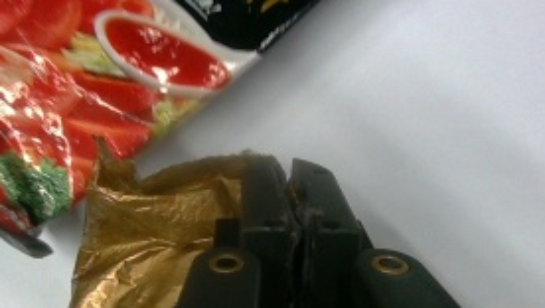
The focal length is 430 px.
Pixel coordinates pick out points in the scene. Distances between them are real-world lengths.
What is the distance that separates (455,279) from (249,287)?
0.320 ft

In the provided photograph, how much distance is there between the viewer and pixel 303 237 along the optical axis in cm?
8.4

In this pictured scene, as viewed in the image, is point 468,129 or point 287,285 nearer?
point 287,285

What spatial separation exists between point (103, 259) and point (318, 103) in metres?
0.101

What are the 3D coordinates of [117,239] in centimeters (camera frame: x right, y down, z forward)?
(-3.5, 1.9, 9.4)

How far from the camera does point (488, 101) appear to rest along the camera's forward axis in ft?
0.540

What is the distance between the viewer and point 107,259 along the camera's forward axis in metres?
0.092

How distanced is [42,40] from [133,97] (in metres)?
0.035

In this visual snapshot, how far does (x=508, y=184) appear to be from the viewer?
0.152 meters

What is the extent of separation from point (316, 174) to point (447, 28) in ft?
0.351

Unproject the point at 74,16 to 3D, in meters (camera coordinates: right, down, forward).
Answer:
(-0.067, -0.046, 0.141)

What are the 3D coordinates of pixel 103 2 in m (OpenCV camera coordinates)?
(-0.059, -0.053, 0.148)

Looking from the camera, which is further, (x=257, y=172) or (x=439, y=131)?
(x=439, y=131)

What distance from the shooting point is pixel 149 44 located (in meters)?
0.145

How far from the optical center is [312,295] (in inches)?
3.16

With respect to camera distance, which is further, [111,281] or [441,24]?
[441,24]

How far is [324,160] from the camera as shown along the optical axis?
0.156 m

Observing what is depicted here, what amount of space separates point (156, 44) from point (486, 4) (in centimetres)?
13.2

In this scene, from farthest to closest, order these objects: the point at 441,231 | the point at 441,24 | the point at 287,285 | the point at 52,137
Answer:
the point at 441,24 → the point at 441,231 → the point at 52,137 → the point at 287,285

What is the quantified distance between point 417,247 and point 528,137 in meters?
0.058

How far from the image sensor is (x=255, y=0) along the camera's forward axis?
15.8 centimetres

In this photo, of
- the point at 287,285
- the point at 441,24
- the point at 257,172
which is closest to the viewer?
the point at 287,285

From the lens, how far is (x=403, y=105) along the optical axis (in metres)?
0.165
